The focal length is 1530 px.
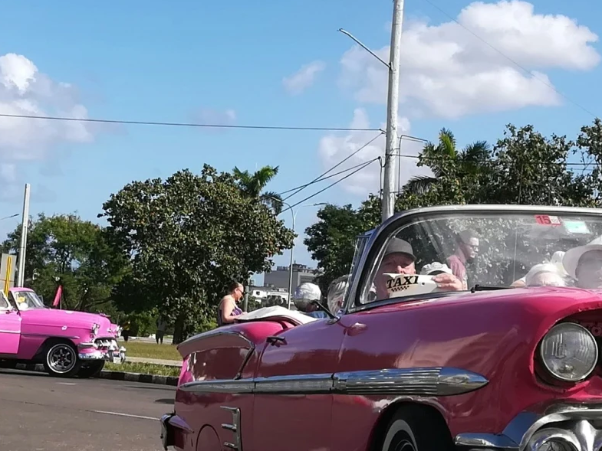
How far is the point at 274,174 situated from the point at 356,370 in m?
45.2

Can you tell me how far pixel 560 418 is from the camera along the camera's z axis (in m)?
4.30

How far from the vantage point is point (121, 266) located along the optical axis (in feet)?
178

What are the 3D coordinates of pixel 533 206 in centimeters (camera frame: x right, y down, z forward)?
(94, -8, 630)

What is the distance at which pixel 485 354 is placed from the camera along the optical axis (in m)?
4.55

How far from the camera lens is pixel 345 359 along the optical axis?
559 cm

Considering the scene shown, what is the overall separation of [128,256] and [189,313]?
3471mm

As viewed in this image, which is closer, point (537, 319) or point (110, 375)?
point (537, 319)

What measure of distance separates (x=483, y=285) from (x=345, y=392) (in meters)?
0.83

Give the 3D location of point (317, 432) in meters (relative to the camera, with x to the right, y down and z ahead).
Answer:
(0.06, 0.79, 5.83)

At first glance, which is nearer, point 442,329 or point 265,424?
point 442,329

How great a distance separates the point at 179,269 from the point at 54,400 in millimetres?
24707

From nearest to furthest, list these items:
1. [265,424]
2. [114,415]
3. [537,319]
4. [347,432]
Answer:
[537,319]
[347,432]
[265,424]
[114,415]

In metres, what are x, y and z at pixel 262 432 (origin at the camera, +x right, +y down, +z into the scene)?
(-0.17, 0.88, 6.55)

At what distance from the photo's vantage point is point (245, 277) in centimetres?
4257

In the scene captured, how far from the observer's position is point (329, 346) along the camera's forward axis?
19.1 ft

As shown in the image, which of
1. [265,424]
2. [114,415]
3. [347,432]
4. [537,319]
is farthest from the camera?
[114,415]

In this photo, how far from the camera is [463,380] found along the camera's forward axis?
4.61 metres

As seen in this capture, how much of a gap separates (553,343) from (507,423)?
262mm

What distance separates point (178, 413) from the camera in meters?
8.22

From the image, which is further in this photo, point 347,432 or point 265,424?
point 265,424

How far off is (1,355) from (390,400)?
67.3 ft

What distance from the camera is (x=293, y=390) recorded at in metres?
6.14
